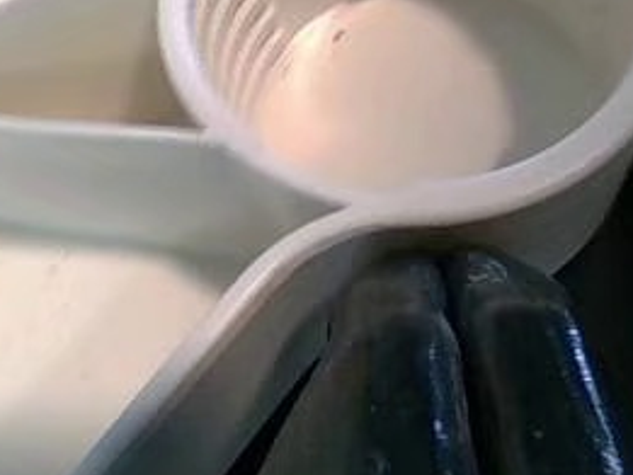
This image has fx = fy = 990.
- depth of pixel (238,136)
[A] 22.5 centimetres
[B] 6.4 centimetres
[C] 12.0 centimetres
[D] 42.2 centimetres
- C
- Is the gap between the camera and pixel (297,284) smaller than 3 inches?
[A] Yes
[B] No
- B
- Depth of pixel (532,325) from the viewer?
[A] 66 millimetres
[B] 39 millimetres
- A
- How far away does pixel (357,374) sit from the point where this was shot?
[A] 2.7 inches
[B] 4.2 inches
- A
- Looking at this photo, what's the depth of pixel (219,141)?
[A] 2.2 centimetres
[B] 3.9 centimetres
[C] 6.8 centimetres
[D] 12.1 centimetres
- D
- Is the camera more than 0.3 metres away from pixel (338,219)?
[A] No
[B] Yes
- A
